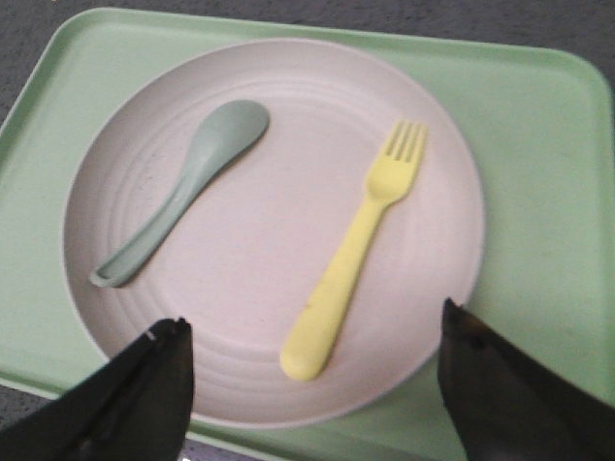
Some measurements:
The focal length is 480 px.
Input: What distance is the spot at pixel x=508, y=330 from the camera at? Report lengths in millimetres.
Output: Estimated at 244 mm.
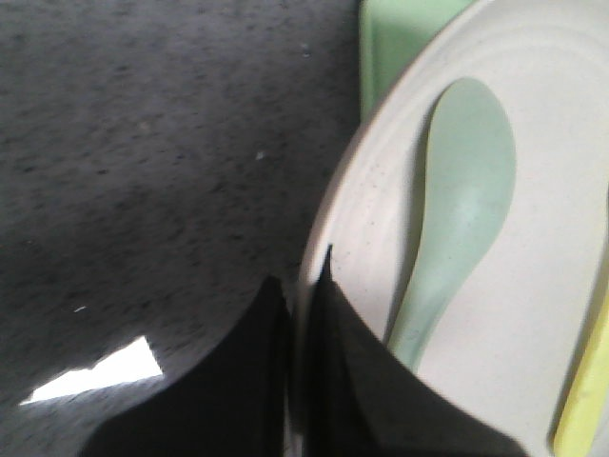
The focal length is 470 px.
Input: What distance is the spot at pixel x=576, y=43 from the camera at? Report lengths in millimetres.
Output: Estimated at 164 mm.
